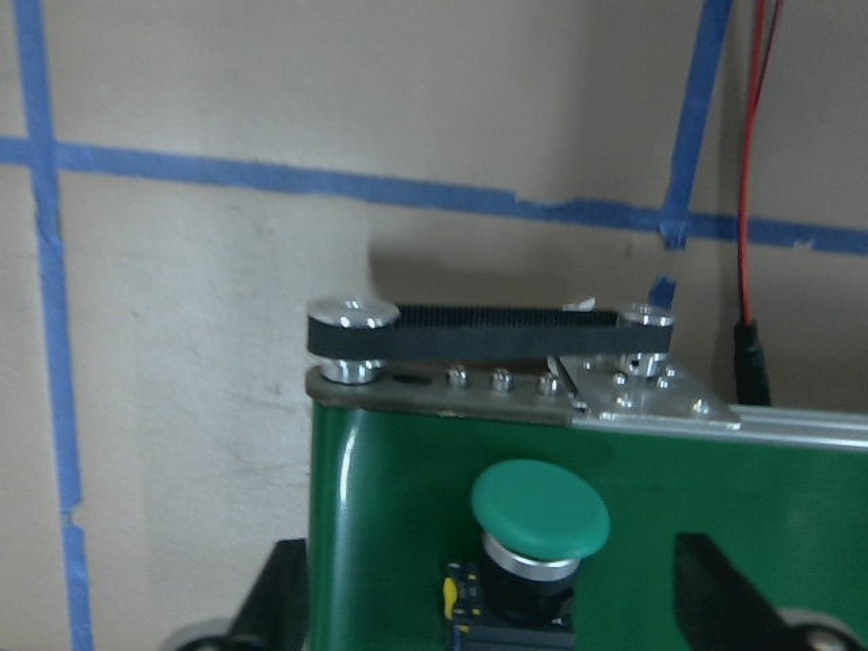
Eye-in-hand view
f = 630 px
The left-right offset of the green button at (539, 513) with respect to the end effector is 1.7 centimetres right.
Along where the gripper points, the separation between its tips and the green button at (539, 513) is 2.0 centimetres.
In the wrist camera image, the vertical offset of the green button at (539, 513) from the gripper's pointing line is 0.2 centimetres up.
